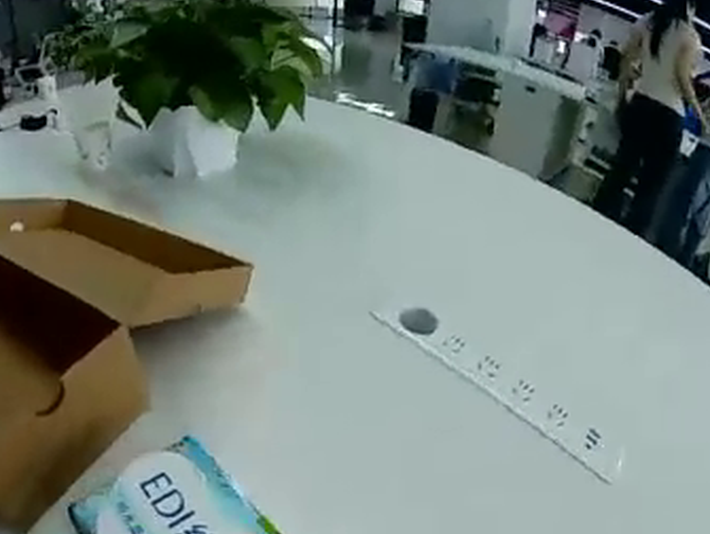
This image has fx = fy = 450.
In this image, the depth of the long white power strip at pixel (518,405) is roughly 0.383 metres.
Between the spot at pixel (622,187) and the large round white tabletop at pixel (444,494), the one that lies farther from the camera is the spot at pixel (622,187).
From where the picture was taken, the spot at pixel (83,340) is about 0.317 metres away.
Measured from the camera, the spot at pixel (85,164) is 0.723 metres away.
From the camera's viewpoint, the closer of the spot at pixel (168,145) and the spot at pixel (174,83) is the spot at pixel (174,83).
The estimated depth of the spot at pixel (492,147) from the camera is 3.179 metres.
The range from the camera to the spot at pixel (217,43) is 0.554 metres.
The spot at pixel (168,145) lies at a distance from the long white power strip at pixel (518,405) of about 0.609 metres.
